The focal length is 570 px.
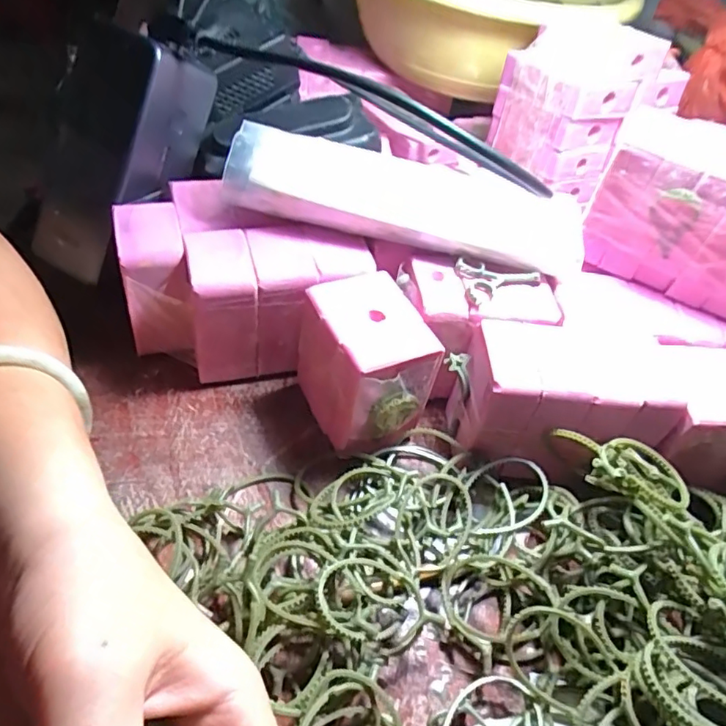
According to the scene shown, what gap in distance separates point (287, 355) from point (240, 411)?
39mm

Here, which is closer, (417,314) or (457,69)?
(417,314)

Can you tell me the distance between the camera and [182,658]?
0.524 ft

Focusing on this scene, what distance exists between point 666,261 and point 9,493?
302 mm

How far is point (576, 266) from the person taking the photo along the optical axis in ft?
0.98

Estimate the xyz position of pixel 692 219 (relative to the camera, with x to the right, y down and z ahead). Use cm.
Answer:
(15.6, -6.8, 27.0)

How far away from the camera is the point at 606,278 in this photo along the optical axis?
0.31m

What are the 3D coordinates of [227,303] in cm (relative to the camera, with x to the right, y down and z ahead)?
(-6.3, -2.8, 26.5)

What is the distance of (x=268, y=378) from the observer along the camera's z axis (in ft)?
1.03

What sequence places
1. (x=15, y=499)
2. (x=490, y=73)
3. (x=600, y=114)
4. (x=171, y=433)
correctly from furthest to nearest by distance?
(x=490, y=73) → (x=600, y=114) → (x=171, y=433) → (x=15, y=499)

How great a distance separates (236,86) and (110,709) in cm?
34.0

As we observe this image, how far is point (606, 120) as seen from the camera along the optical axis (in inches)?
13.72

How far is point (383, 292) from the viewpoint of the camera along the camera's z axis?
10.71 inches

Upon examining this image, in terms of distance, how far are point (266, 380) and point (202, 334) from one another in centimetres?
5.0

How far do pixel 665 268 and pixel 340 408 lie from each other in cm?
18.1

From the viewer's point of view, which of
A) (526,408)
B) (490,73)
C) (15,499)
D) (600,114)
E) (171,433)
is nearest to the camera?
(15,499)

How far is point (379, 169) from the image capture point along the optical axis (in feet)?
1.08

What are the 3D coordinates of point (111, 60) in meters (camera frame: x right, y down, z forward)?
(-0.126, -0.152, 0.287)

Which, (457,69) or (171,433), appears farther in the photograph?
(457,69)

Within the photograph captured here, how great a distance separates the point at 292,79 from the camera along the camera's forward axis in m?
0.36

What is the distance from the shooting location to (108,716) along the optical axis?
0.429 feet

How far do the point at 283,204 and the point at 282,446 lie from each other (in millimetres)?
120
